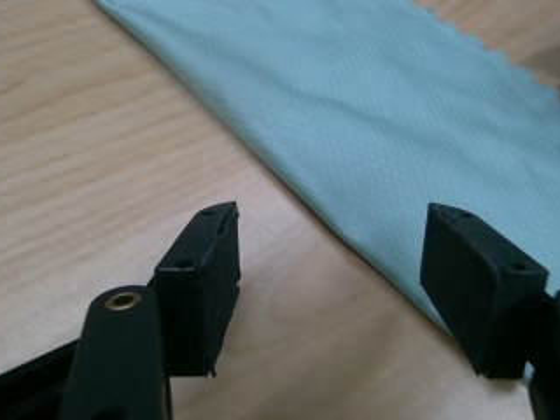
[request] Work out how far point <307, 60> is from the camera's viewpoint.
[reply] 0.166m.
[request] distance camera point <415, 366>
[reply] 0.105m.
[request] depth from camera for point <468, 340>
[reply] 0.074m.
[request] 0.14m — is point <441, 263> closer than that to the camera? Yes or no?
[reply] Yes.
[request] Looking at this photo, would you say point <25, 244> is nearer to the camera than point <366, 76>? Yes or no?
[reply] Yes.
